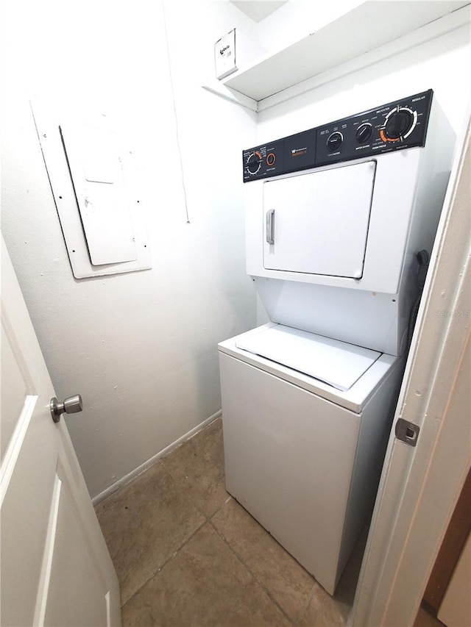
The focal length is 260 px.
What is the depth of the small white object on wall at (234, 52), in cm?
141.6
